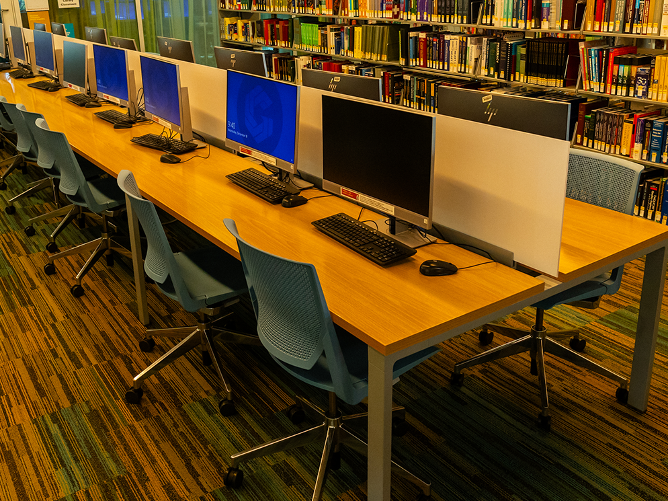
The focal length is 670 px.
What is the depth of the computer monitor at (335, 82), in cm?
300.8
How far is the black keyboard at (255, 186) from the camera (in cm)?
298.2
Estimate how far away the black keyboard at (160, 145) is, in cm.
377.5
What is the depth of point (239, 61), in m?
4.023
